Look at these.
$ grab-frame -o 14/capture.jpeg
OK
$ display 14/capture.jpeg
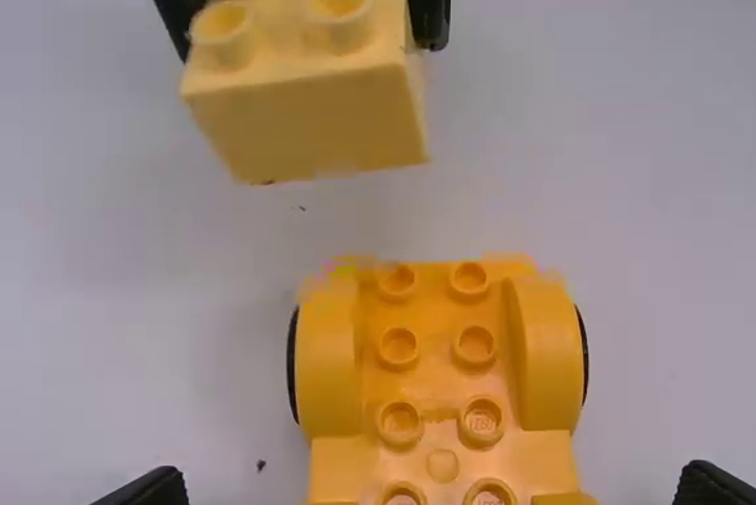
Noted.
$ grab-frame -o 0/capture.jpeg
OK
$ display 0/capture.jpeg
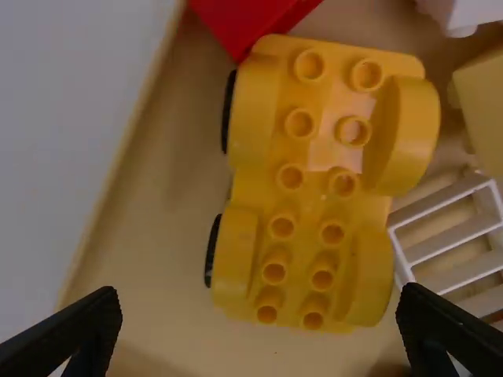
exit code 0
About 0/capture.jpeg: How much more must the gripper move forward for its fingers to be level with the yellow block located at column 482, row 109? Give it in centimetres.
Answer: 2.0 centimeters
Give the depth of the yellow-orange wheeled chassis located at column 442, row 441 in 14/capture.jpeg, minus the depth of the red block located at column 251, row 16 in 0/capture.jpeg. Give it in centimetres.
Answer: 2.1 centimeters
